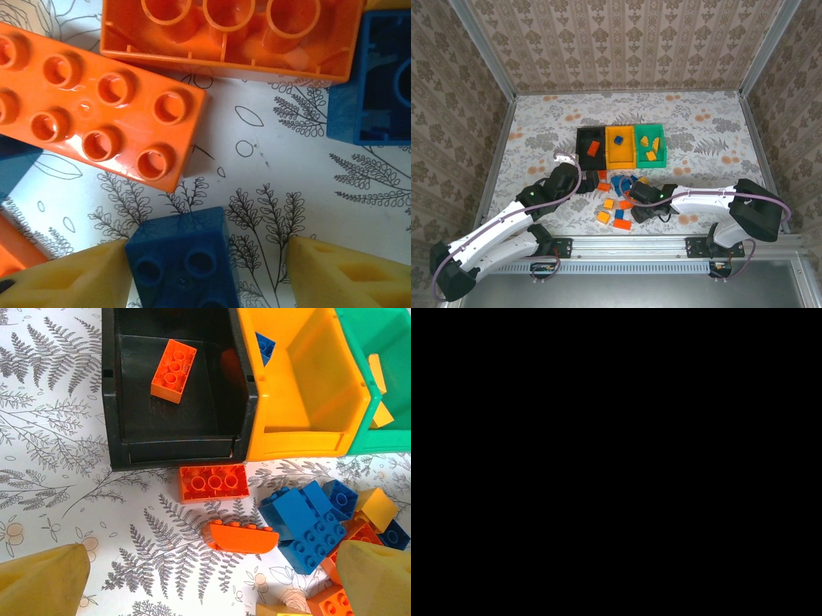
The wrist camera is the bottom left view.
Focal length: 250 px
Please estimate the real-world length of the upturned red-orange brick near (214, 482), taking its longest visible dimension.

6.5 cm end to end.

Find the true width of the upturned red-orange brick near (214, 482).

It's about 3.3 cm across.

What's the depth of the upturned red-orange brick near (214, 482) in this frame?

Close to 23.6 cm.

